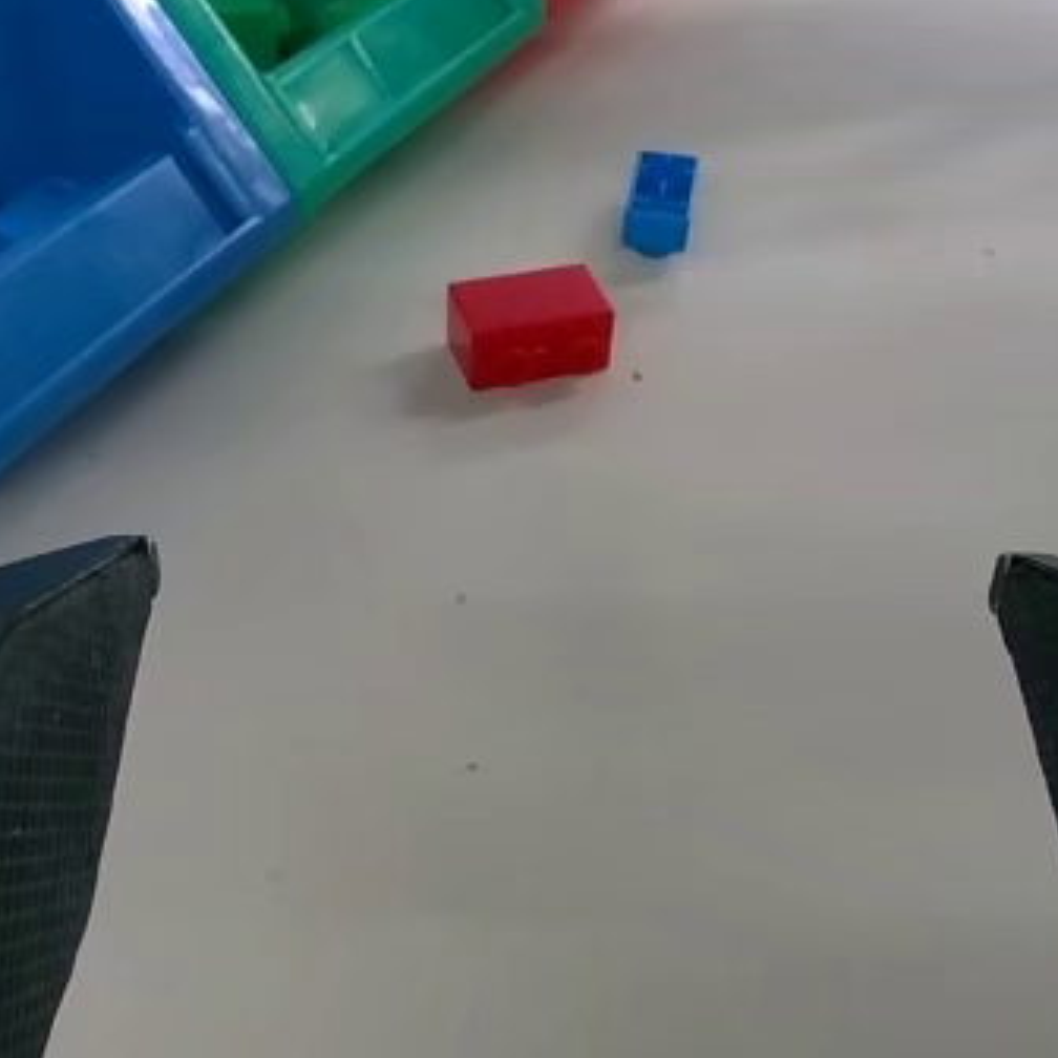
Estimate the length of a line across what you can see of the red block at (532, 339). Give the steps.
True size ≈ 2.3 cm
Opposite edges: (523, 272), (538, 378)
Size in pixels = sqrt((538 - 523)^2 + (378 - 272)^2) = 107 px
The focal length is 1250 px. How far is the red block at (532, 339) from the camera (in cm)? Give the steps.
Distance from the camera = focal length * true size / size in pixels = 1250 * 2.3 / 107 = 26.9 cm
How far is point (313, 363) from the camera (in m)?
0.27
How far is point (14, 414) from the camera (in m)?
0.21
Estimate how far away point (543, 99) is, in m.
0.36
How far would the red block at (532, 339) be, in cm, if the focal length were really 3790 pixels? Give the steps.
Distance from the camera = focal length * true size / size in pixels = 3790 * 2.3 / 107 = 81.5 cm
